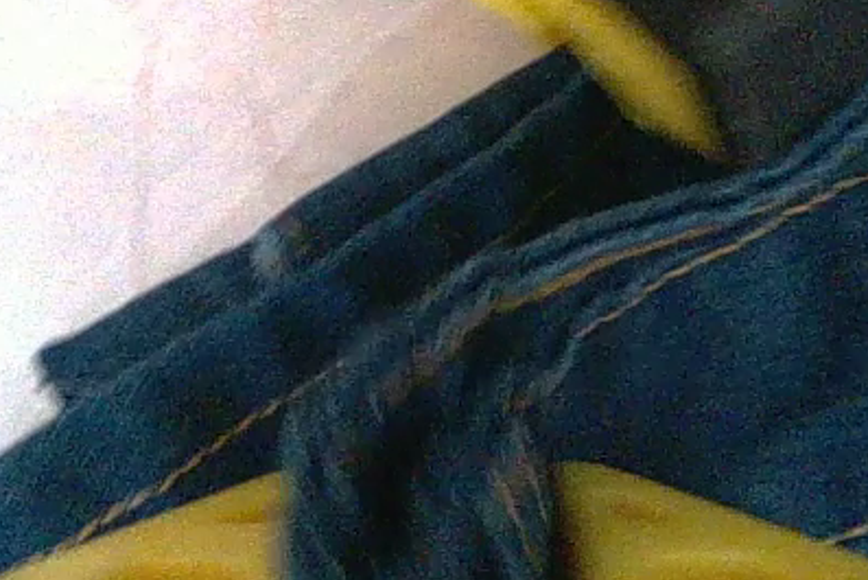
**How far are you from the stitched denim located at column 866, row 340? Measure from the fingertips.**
approx 2.6 in

